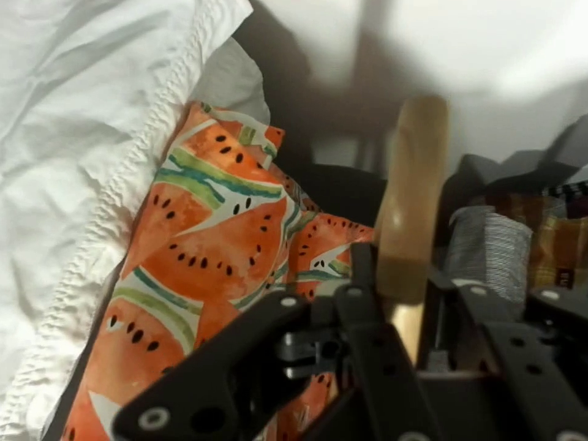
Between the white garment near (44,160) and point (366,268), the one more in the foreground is point (366,268).
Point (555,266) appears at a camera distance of 36 cm.
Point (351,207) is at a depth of 67 cm.
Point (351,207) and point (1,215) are 49 cm apart.
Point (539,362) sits 9 cm from the camera.
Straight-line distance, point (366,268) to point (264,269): 14 cm.
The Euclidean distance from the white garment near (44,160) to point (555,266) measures 37 cm.
